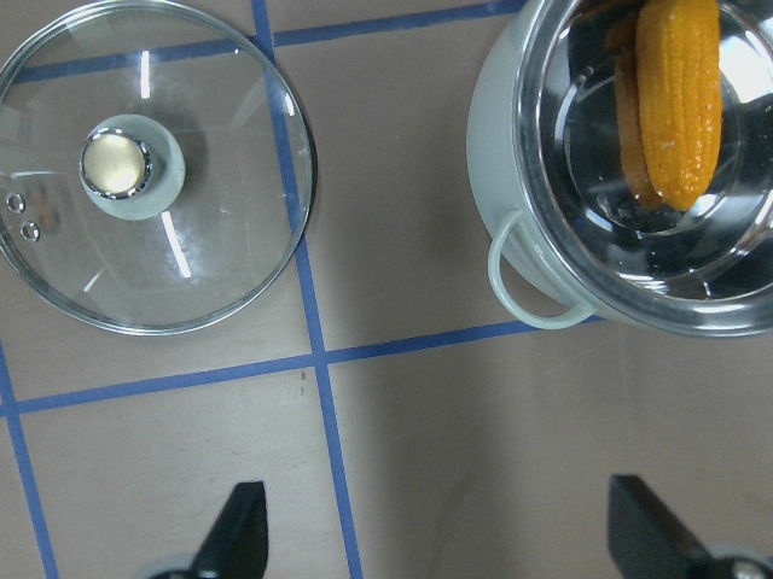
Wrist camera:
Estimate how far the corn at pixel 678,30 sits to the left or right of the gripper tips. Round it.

0.16 meters to the right

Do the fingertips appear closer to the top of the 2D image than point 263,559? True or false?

True

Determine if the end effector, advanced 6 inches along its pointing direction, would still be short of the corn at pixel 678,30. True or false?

True

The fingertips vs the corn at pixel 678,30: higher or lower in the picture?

Lower

